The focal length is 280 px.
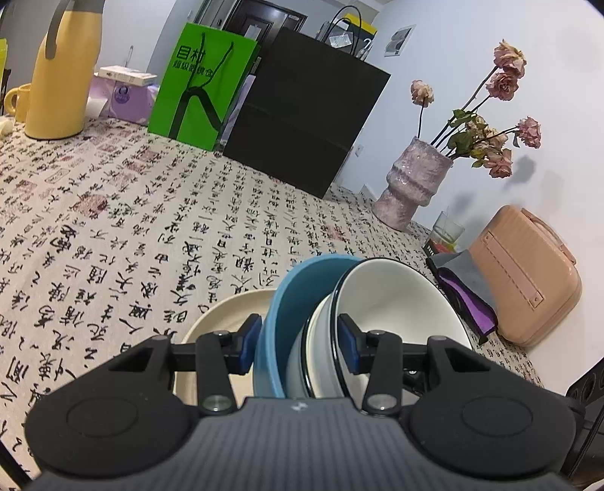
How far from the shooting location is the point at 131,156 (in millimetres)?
439

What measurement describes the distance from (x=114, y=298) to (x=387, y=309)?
0.238m

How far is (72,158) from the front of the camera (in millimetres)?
343

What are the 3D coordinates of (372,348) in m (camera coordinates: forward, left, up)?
(0.103, -0.027, -0.038)

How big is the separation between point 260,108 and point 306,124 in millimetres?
110

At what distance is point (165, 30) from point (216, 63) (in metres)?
2.565

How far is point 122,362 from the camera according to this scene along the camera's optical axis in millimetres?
71

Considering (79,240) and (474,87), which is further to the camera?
(474,87)

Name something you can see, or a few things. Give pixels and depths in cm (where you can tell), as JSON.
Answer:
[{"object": "yellow jug", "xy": [57, 76]}, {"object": "pink vase", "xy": [413, 185], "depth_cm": 67.5}, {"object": "green bag", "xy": [202, 81], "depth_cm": 51.7}]

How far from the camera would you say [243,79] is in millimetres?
559

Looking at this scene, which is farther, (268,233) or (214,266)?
(268,233)

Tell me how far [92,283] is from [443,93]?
162.6 centimetres

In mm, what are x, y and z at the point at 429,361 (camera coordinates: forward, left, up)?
(83, -43, -37)

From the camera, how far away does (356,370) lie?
0.101m

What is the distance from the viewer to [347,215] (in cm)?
67.1

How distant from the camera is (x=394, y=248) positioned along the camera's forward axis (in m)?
0.641

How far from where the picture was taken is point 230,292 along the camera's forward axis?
30.5cm
